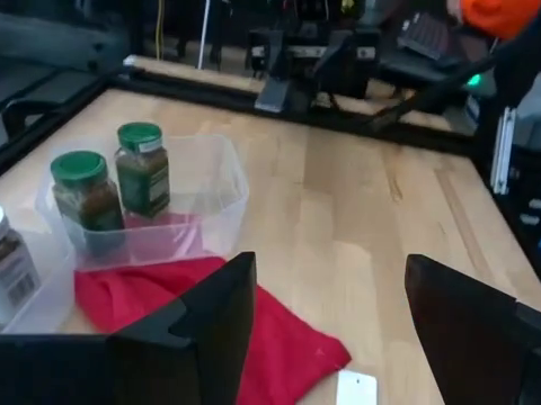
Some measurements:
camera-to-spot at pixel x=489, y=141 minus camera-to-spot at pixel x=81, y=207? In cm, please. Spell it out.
Thirty-three centimetres.
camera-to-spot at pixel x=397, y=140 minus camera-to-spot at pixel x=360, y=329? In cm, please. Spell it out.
Thirty-four centimetres.
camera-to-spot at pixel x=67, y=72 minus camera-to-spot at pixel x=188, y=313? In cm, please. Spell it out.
Two hundred seventy-four centimetres.
